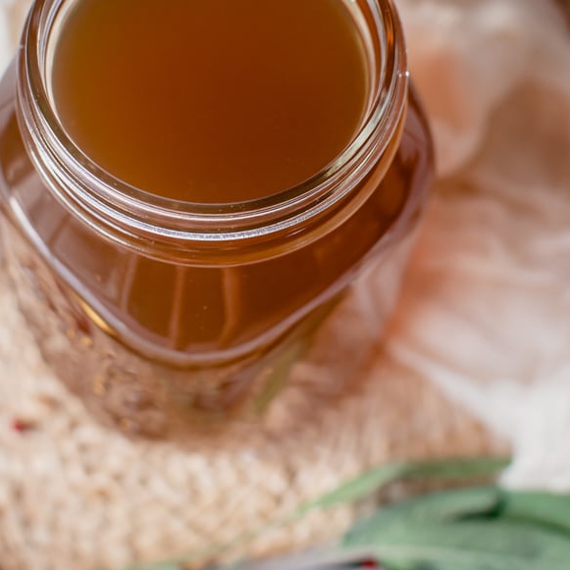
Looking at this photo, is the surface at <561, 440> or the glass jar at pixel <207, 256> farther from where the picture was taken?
The farther one is the surface at <561, 440>.
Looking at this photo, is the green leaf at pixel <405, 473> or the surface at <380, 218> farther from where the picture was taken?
The farther one is the green leaf at pixel <405, 473>.
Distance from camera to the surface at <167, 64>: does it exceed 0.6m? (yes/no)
no
